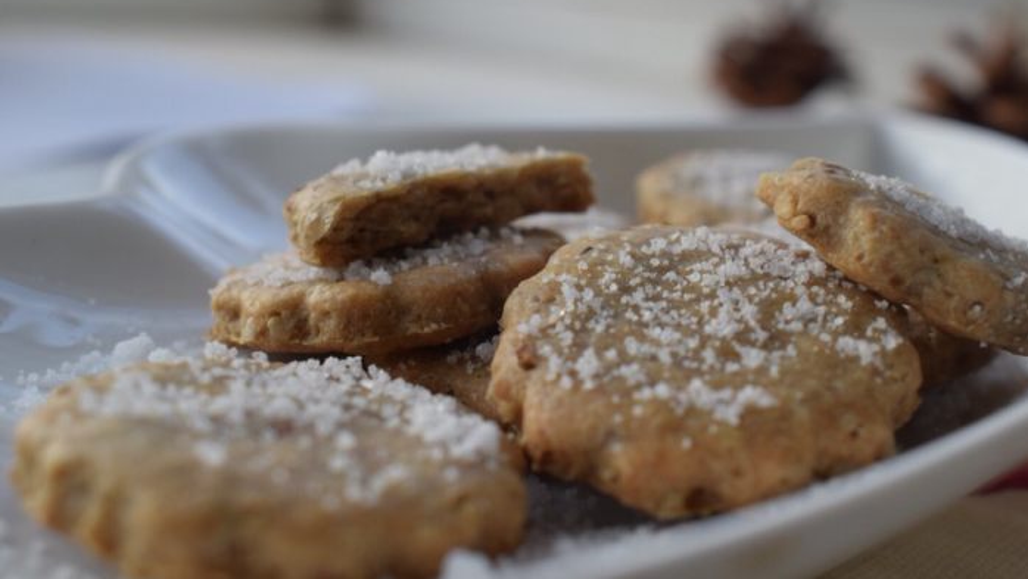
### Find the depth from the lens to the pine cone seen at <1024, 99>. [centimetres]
53 centimetres, roughly.

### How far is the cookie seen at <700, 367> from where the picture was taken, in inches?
Depth: 9 inches.

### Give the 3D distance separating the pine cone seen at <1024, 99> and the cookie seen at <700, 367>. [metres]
roughly 0.33 metres

